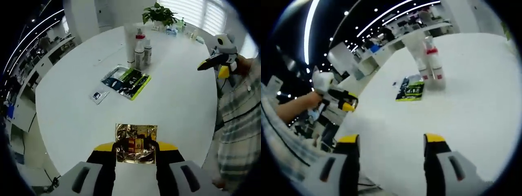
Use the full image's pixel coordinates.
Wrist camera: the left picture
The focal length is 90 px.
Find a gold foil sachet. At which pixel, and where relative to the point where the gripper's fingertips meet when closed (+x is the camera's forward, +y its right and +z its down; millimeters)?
(135, 139), offset (-22, 5, -5)

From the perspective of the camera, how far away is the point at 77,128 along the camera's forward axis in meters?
0.220

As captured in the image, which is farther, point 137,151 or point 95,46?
point 95,46

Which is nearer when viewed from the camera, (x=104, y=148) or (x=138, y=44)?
(x=104, y=148)

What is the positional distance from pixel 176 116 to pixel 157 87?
0.113 m

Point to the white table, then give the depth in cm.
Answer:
[175,102], 24.9 cm

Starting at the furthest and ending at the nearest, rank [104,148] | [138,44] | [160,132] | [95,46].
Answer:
[95,46] > [138,44] > [160,132] > [104,148]

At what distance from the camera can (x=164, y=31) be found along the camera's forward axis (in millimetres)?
651

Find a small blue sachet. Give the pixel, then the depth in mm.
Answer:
(98,95), 276 mm

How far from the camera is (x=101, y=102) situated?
0.861 feet

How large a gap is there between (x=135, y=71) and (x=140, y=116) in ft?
0.597

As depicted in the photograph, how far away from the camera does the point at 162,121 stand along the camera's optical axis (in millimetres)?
223

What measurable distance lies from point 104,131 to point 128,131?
0.456ft

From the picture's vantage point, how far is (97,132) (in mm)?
215

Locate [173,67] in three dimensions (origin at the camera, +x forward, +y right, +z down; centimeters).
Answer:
(33.2, 17.5, -15.7)

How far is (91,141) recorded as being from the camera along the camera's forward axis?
0.202 m

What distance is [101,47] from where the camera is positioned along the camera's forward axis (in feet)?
1.513

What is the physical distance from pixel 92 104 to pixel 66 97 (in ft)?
0.509

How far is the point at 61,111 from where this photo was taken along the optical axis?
0.823 ft

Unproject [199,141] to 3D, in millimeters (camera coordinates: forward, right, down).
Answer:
(186, 199, 117)
